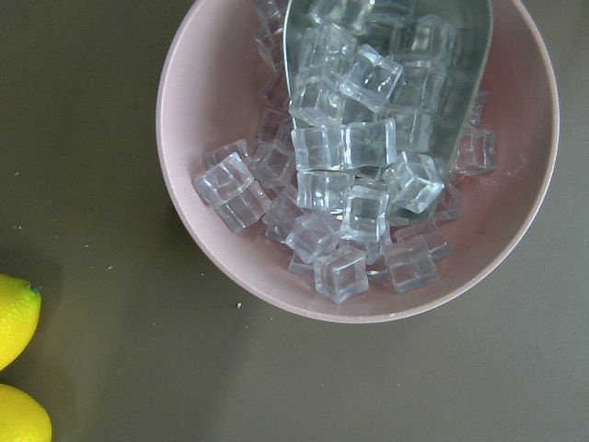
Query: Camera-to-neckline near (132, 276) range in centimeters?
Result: neckline not found
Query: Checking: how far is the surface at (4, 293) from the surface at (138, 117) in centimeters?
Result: 14.9 centimeters
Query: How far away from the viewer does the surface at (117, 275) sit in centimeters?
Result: 31.6 centimeters
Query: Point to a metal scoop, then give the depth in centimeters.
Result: (461, 55), 21.5 centimeters
